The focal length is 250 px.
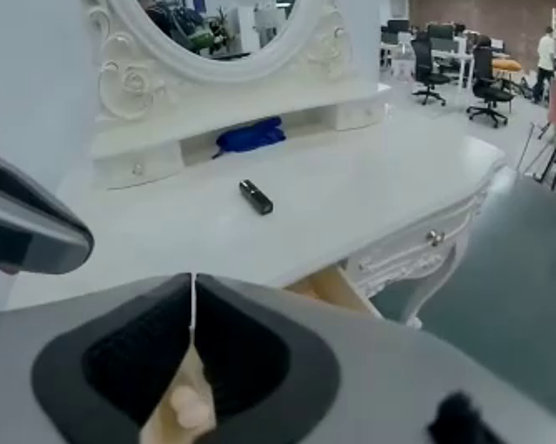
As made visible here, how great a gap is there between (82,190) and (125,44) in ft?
1.094

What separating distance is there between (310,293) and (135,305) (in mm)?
405

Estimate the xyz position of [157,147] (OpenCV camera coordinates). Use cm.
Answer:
(-22.2, -13.6, 41.8)

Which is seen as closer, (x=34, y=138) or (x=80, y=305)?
(x=80, y=305)

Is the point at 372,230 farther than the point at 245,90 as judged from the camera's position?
No

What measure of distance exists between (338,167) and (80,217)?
497 millimetres

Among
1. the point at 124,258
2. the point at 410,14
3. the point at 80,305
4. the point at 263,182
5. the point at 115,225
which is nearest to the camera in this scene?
the point at 80,305

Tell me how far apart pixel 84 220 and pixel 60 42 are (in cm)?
38.0

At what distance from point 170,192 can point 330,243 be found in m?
0.285

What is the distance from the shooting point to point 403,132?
0.617 meters

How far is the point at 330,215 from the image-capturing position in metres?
0.395

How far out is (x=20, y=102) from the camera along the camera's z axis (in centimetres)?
30.5

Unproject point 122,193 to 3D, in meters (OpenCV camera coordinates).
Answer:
(-0.296, -0.043, 0.422)

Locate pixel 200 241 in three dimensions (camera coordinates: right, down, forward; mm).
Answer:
(-106, 31, 347)

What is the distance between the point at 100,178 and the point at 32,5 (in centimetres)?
40.5

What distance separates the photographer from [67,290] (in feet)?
0.849

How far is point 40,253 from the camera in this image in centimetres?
9.1

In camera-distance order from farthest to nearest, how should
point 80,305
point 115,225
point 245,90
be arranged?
point 245,90 > point 115,225 > point 80,305

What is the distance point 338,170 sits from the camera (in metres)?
0.490

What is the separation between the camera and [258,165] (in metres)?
0.503

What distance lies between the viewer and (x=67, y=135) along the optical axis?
40.6 centimetres

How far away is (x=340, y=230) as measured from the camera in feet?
1.221

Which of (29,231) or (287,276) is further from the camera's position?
(287,276)
